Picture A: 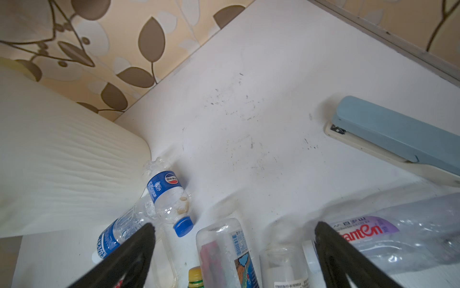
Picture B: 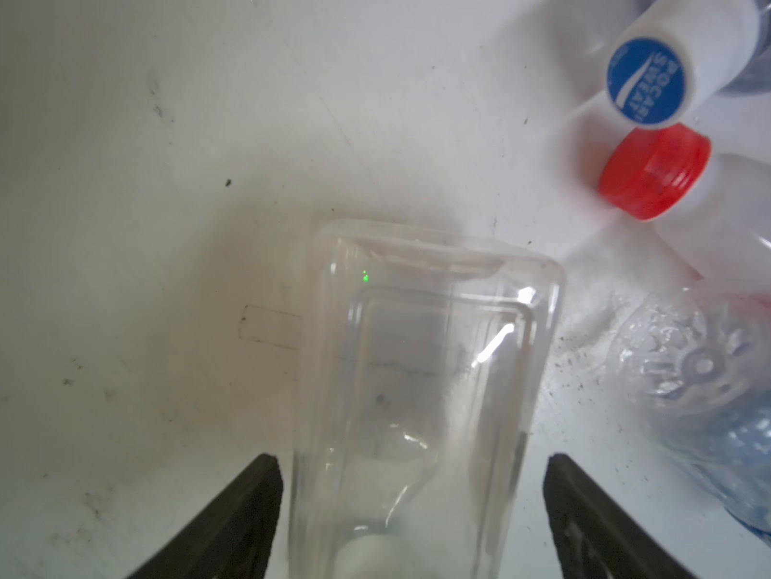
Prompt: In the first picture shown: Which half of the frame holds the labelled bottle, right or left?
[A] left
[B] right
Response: [B]

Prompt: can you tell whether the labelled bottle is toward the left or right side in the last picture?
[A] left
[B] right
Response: [B]

